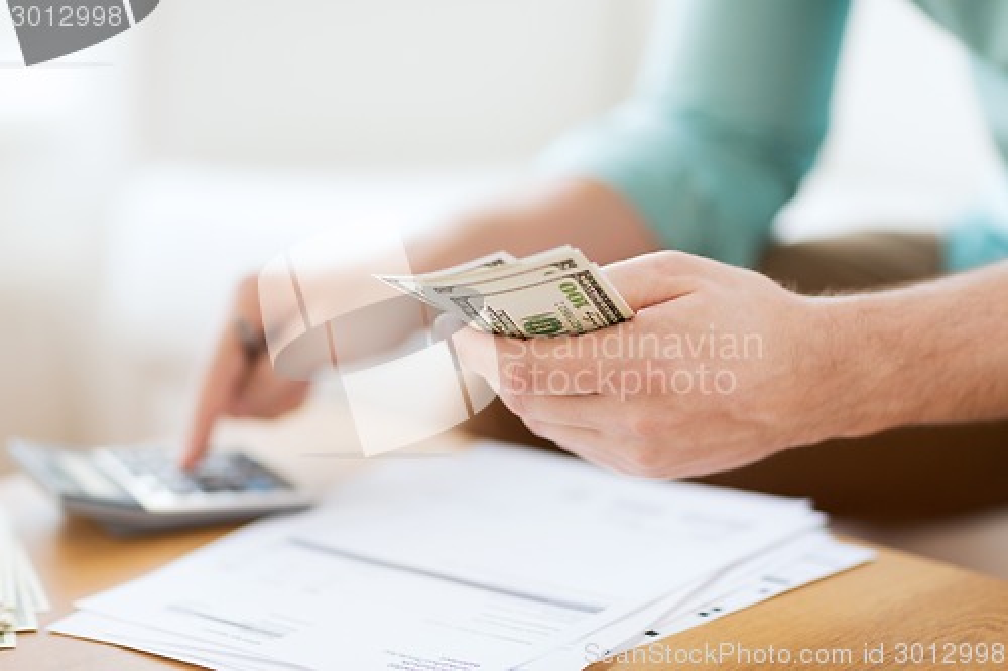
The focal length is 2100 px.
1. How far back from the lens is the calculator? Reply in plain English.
In camera coordinates, the calculator has a depth of 99 centimetres.
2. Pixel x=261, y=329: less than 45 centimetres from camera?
no
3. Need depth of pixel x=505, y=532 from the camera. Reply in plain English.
Pixel x=505, y=532 has a depth from the camera of 93 centimetres.
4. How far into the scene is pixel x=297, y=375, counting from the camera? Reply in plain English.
The distance between the lens and pixel x=297, y=375 is 105 centimetres.
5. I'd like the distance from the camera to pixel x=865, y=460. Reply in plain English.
The distance from the camera to pixel x=865, y=460 is 113 centimetres.
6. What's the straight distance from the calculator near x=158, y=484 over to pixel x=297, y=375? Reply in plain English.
Taking depth into account, the calculator near x=158, y=484 and pixel x=297, y=375 are 10 centimetres apart.
